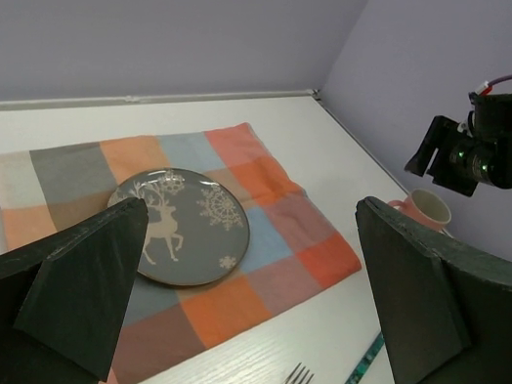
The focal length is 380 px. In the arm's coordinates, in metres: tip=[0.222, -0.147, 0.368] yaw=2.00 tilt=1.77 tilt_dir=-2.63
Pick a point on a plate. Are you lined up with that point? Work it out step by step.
Plate: pixel (197, 232)
Spot straight below the gripper: below the image
Error right in the image ≈ 0.023 m
Error up in the image ≈ 0.274 m
Image right, in the arm's axes = (cos(yaw), sin(yaw)) = (cos(2.00), sin(2.00)) = (-0.416, 0.909)
Image up, in the arm's axes = (-sin(yaw), cos(yaw)) = (-0.909, -0.416)
Move = error right * image right + error up * image up = 0.023 * (-0.416, 0.909) + 0.274 * (-0.909, -0.416) = (-0.259, -0.093) m
Goal = tip + move = (0.222, -0.147) + (-0.259, -0.093) = (-0.037, -0.240) m
Length of the move = sqrt((-0.259)^2 + (-0.093)^2) = 0.275 m
Lined up (within 0.02 m)? 0.275 >= 0.02, so no
